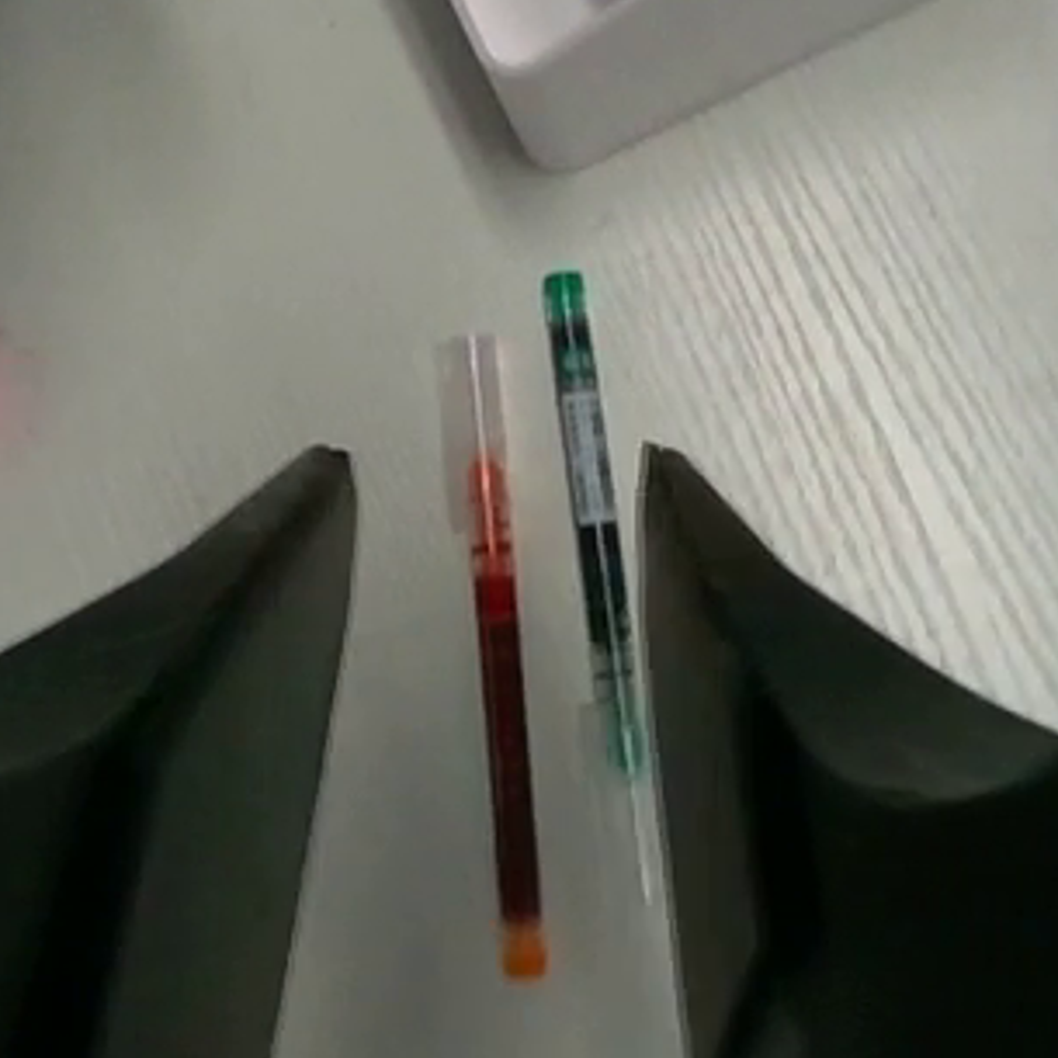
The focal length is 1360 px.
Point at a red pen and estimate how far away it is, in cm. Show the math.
Location: (497, 657)
Edge pixels: (465, 338), (517, 981)
Size in pixels = sqrt((517 - 465)**2 + (981 - 338)**2) = 645 px
True size ~ 14.3 cm
Distance from the camera = focal length * true size / size in pixels = 1360 * 14.3 / 645 = 30.2 cm
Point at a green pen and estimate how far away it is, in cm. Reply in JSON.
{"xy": [591, 522], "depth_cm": 30.5}
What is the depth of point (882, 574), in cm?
30.4
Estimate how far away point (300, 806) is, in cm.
12.0
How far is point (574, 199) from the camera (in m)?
0.33
